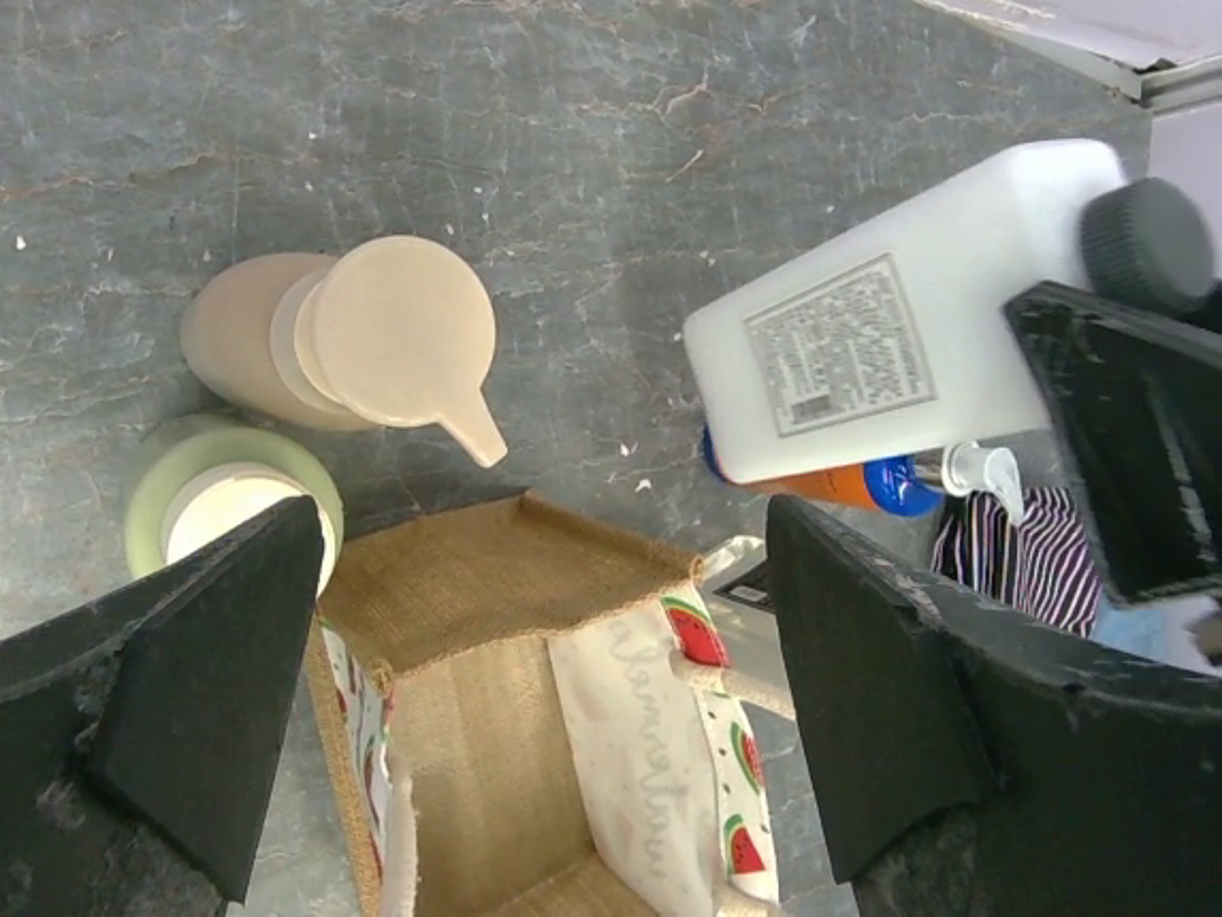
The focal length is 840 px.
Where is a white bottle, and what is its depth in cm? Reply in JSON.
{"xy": [869, 350], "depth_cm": 26.0}
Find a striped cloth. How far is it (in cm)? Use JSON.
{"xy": [1035, 566], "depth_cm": 59.4}
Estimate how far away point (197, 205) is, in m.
0.373
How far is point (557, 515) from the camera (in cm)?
40.2
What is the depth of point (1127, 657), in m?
0.080
